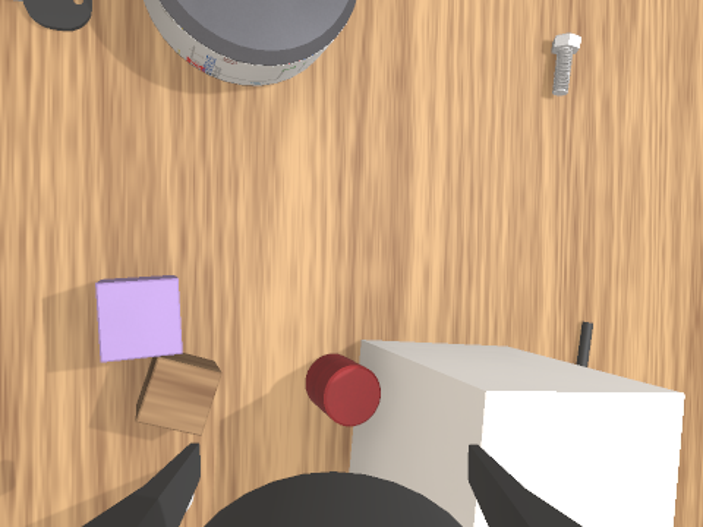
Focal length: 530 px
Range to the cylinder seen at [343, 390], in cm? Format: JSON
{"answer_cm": 21.7}
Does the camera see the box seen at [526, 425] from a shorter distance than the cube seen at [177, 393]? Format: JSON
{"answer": true}
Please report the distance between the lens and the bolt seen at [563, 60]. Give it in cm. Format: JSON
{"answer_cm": 28.0}
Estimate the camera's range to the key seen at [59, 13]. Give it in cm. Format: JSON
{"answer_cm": 19.6}
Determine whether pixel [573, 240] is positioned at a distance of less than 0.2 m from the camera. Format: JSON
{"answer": false}
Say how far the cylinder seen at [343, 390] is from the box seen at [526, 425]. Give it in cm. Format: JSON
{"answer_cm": 7.7}
